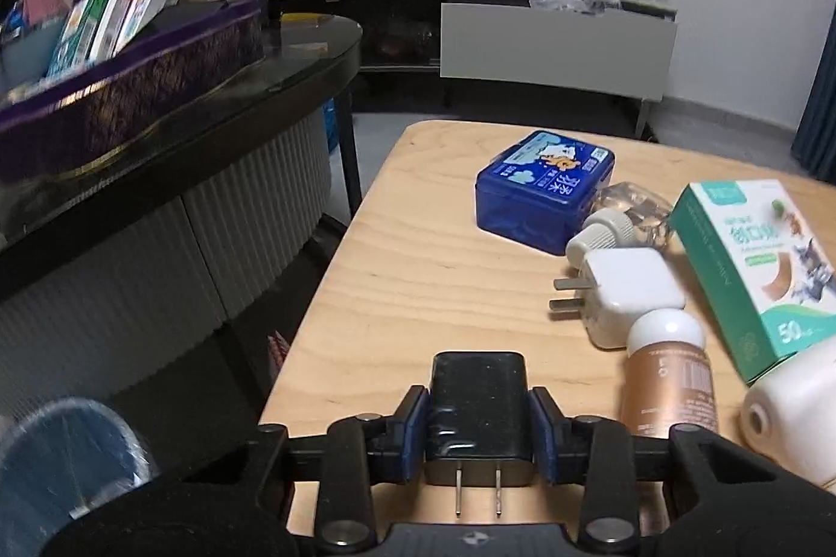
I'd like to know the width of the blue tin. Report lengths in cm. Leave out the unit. 6.1
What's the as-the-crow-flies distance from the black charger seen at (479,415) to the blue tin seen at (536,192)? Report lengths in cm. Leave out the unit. 13.1
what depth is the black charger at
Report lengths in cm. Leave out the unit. 13.9
